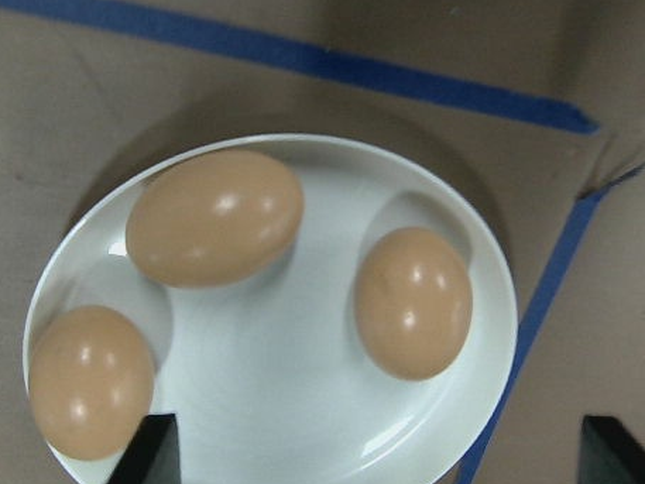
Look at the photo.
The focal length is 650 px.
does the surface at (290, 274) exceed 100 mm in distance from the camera Yes
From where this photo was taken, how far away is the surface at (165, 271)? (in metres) About 0.204 m
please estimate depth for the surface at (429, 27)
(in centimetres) About 21.2 cm
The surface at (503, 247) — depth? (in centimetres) About 25.7 cm
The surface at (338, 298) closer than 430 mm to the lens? Yes
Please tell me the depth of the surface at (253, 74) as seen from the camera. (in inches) About 8.3 in
